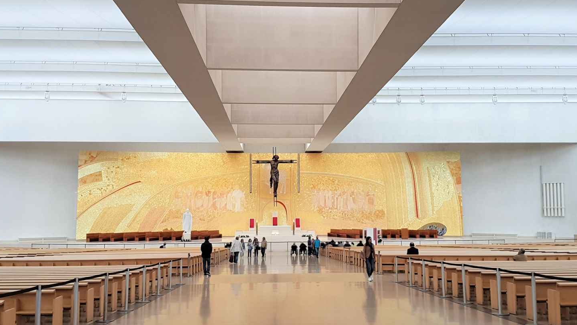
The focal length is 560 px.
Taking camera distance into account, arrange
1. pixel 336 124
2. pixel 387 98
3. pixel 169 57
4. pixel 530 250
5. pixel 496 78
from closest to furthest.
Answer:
pixel 169 57, pixel 530 250, pixel 336 124, pixel 496 78, pixel 387 98

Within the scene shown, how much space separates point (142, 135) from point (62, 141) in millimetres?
4122

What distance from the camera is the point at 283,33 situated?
11.0m

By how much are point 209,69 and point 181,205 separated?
22116mm

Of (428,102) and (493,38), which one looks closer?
(493,38)

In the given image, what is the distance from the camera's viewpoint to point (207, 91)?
14.4m

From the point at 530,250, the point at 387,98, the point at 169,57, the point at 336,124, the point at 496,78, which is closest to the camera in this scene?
the point at 169,57

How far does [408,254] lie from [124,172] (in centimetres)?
2277

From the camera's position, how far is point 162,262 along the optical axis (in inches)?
481

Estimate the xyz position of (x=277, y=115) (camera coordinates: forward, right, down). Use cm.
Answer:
(1921, -39, -163)

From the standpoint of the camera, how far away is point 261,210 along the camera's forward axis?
111 feet

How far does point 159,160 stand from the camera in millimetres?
33475

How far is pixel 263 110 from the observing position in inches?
760

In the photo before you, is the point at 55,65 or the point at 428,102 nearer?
the point at 55,65

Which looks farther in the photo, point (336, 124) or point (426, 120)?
point (426, 120)

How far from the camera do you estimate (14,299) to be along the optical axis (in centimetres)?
643

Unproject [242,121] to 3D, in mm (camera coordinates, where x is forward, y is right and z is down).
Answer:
(19819, -1642, -1465)

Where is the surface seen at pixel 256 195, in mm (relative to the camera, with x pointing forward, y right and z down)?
(33824, -1925, 2010)

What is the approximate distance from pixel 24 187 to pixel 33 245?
14.7ft

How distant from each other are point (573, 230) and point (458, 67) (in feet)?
43.3

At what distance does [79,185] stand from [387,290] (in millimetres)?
25845

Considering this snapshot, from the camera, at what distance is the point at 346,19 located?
11304 mm

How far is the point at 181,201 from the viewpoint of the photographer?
33.3m
